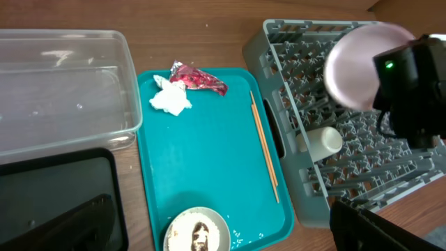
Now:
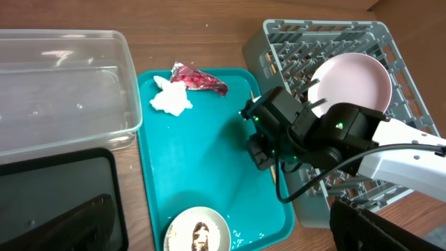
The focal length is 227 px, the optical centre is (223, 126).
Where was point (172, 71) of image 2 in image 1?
[171, 70]
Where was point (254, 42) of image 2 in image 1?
[254, 42]
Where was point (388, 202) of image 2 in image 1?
[388, 202]
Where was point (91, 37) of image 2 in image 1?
[91, 38]
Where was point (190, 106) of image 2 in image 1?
[190, 105]
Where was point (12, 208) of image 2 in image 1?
[12, 208]
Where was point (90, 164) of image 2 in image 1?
[90, 164]
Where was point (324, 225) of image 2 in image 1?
[324, 225]
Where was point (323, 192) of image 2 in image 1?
[322, 192]
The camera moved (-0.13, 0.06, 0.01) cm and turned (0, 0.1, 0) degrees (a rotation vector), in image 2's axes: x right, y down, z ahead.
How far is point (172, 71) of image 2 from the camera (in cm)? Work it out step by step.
Same point in image 1: (171, 70)
Lens distortion: small
With the camera's turn undone = (171, 70) rotated by (0, -0.1, 0) degrees = (171, 70)
Disparity in x = 171 - 172 = -1 px, too small to triangulate
Depth by eye ≈ 49.2 cm
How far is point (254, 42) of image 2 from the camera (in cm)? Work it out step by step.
Same point in image 1: (254, 42)
Lens distortion: small
With the camera's turn undone = (254, 42) rotated by (0, -0.1, 0) degrees = (254, 42)
Disparity in x = 254 - 254 = 0 px, too small to triangulate
Depth by eye ≈ 56.6 cm
